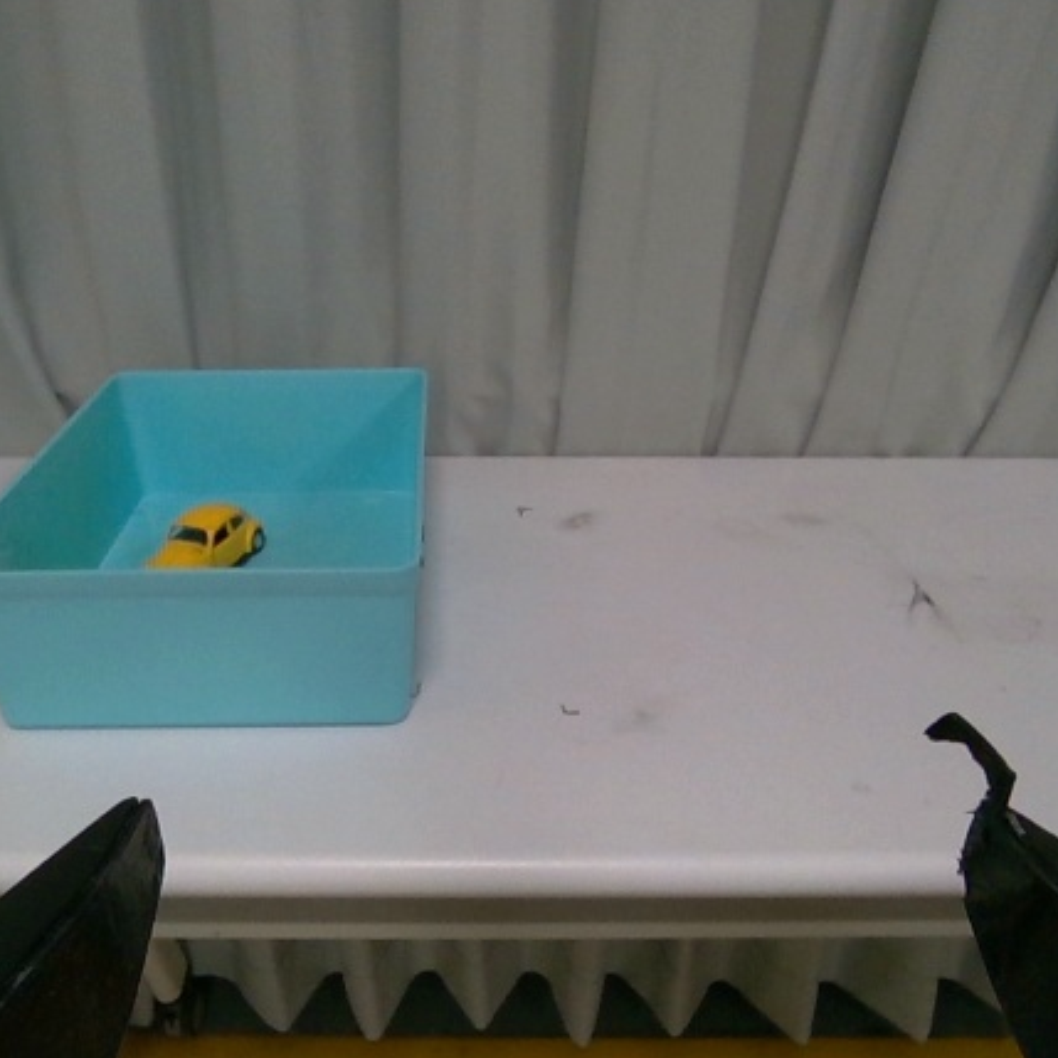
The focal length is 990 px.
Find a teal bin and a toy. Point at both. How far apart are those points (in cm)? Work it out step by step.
Teal bin: at (319, 657), depth ≈ 48.6 cm
Toy: at (215, 533), depth ≈ 64.5 cm
Gap across the image ≈ 11.4 cm
Depth gap = 64.5 - 48.6 = 15.9 cm
Distance = sqrt(gap across the image^2 + depth gap^2) = sqrt(11.4^2 + 15.9^2) = 19.6 cm
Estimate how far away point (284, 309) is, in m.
0.718
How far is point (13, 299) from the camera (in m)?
0.714
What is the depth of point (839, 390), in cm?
73.6
